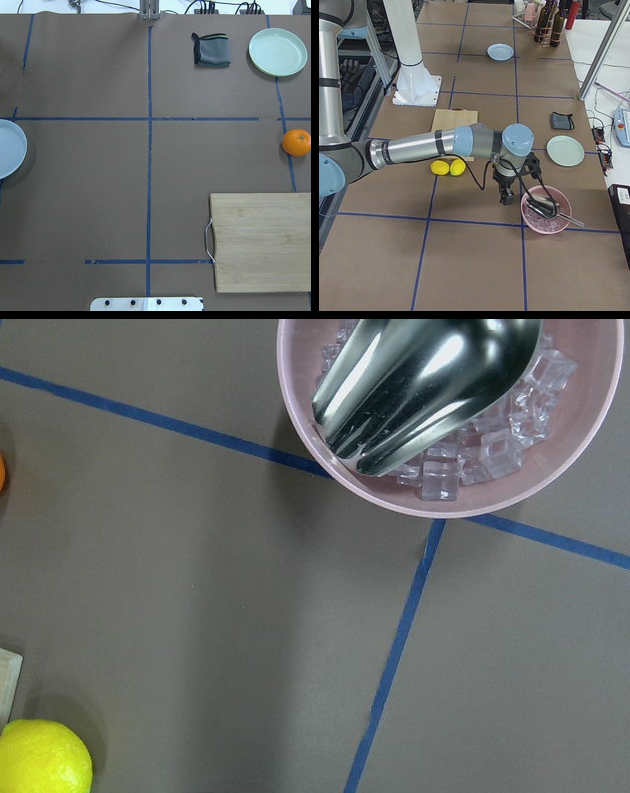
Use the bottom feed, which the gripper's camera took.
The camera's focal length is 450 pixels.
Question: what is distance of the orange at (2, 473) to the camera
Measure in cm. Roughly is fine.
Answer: The orange at (2, 473) sits about 38 cm away.

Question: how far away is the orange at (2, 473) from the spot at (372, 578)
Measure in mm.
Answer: roughly 318 mm

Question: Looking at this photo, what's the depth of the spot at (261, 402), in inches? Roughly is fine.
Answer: It's 15 in away.

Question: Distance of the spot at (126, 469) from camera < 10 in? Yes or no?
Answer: No

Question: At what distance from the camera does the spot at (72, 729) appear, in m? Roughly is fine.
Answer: Looks like 0.40 m.

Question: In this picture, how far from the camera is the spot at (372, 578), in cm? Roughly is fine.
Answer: Roughly 37 cm from the viewpoint.

